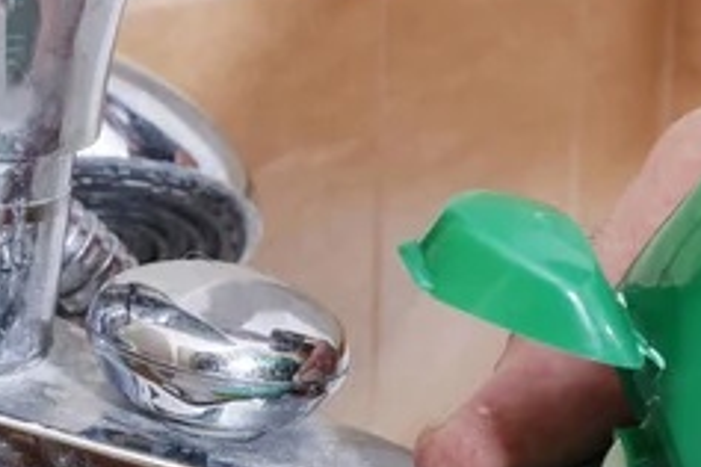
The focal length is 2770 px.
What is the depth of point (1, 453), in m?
0.32
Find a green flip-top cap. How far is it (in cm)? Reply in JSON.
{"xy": [525, 276], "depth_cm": 30.4}
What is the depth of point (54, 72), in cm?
30.5
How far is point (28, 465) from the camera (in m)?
0.32
